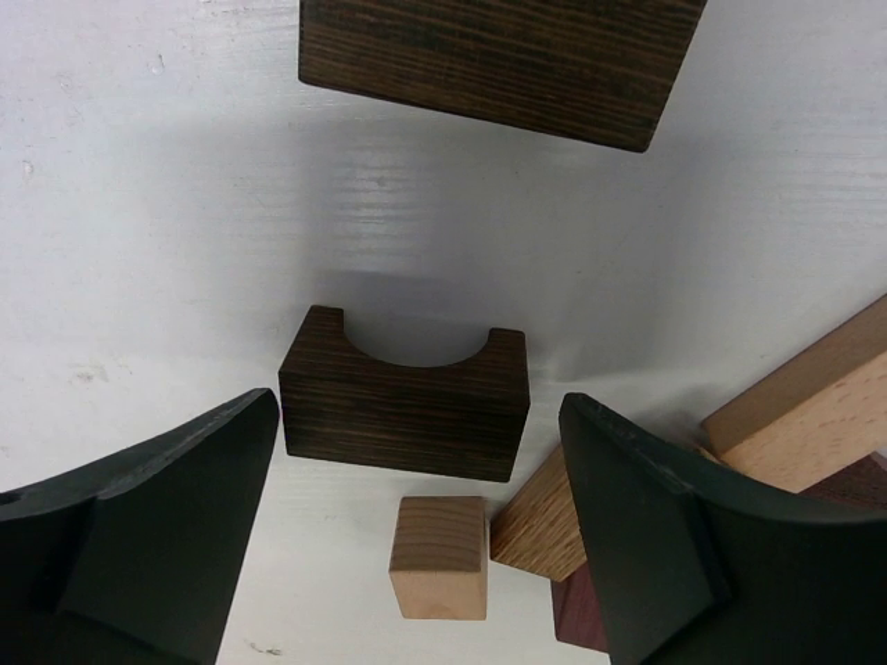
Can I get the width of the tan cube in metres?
0.031 meters
